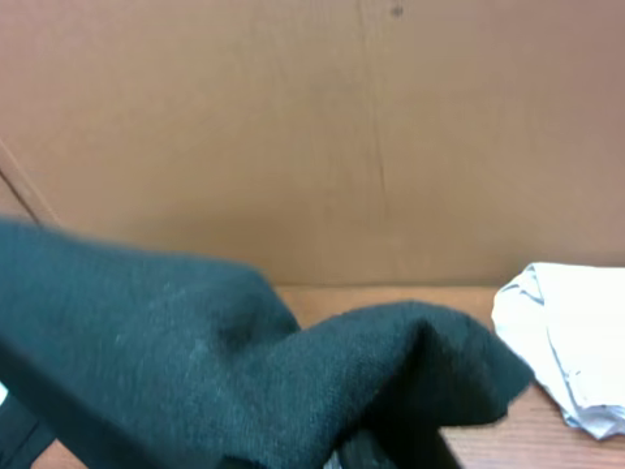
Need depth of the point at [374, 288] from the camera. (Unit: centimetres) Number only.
90.4
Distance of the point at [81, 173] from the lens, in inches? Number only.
34.5
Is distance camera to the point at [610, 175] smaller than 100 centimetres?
Yes
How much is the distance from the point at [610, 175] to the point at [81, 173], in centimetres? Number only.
96.9
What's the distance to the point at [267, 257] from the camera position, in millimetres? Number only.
923
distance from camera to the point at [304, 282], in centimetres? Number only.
94.9
